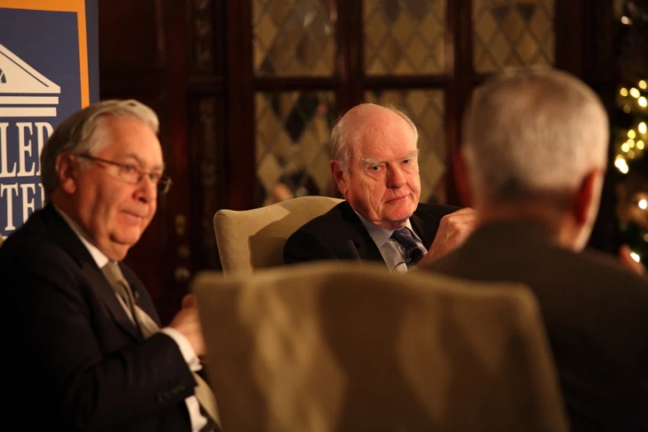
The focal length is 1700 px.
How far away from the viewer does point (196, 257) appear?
889cm

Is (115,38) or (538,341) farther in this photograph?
(115,38)

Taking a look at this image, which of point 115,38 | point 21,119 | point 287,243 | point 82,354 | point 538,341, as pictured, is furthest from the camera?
point 115,38

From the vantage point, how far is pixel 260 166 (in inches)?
359

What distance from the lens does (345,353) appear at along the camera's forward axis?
192cm

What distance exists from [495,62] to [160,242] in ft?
7.13

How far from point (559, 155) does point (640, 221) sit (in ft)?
21.8

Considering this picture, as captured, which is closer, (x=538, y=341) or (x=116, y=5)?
(x=538, y=341)

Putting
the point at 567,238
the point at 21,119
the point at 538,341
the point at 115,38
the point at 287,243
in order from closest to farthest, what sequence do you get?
the point at 538,341, the point at 567,238, the point at 287,243, the point at 21,119, the point at 115,38

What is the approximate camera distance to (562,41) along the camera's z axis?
9.42 m

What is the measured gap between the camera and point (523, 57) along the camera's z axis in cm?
947

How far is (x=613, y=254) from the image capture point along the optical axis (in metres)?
9.50

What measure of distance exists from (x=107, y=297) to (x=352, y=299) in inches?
52.3

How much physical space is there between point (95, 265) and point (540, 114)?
1.28 m

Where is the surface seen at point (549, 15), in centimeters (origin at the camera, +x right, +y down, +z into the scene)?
(126, -112, 947)

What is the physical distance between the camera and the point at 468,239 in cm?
218

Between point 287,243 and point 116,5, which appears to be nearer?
point 287,243

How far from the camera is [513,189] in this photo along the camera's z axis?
2143mm

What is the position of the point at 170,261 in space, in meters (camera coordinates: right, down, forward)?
(-0.79, 0.24, 8.73)

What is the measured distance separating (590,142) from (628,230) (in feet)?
22.5

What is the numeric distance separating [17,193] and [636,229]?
13.2ft

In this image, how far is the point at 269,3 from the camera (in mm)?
8984

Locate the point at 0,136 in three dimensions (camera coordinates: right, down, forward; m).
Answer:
(-1.10, -0.27, 5.79)
